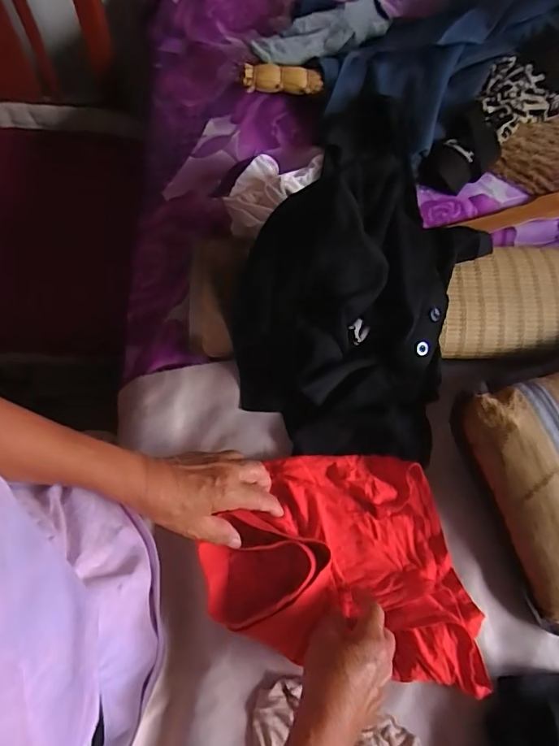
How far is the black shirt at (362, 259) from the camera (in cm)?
44.9
